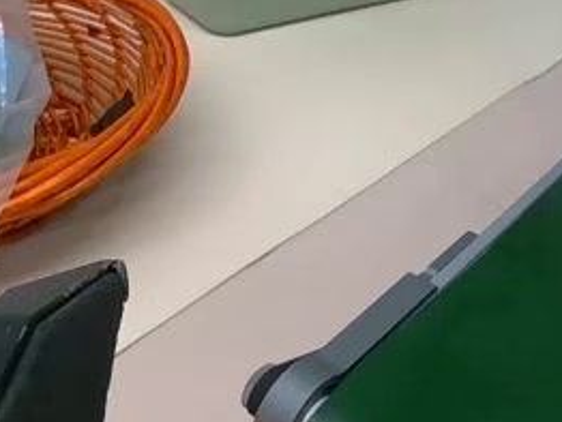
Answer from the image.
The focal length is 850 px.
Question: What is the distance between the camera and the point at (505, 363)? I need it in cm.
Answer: That's 29.2 centimetres.

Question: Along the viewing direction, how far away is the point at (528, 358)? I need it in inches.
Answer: It's about 11.6 inches away.

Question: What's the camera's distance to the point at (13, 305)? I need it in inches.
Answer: The point at (13, 305) sits about 3.2 inches away.

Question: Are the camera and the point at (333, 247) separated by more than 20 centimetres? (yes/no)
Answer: Yes

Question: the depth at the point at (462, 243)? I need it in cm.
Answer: The point at (462, 243) sits about 35.6 centimetres away.

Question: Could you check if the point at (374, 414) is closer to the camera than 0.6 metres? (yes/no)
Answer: Yes

